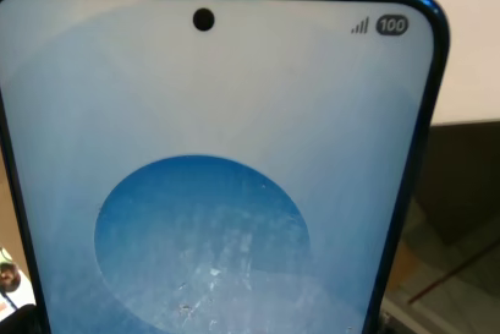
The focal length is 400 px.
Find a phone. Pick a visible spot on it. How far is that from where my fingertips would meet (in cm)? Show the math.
Where the fingertips would meet: pixel (206, 329), depth ≈ 9.5 cm
Phone: pixel (214, 107), depth ≈ 7.0 cm
Forward = object depth − fingertip depth = 7.0 − 9.5 = -2.5 cm
Right of the fingertips ≈ 0.2 cm
Down from the fingertips ≈ -4.8 cm
Straight-line distance = √(forward² + right² + down²) = √((-2.5)² + 0.2² + (-4.8)²) = 5.4 cm
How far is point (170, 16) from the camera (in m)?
0.064
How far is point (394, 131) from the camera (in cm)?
6.9
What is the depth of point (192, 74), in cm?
6.8
